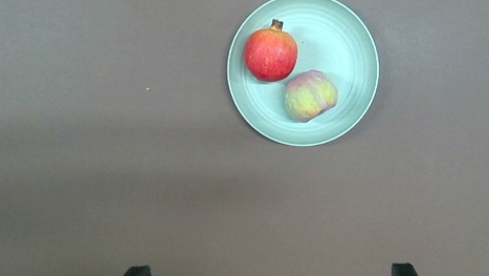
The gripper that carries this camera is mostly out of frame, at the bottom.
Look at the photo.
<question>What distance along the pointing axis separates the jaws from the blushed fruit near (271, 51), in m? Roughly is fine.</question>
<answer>roughly 0.40 m</answer>
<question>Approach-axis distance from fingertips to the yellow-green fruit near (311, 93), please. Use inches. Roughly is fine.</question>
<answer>roughly 16 in</answer>
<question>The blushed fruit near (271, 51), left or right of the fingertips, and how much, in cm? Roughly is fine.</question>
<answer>left: 2 cm</answer>
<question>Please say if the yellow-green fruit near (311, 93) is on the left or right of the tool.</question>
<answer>right</answer>
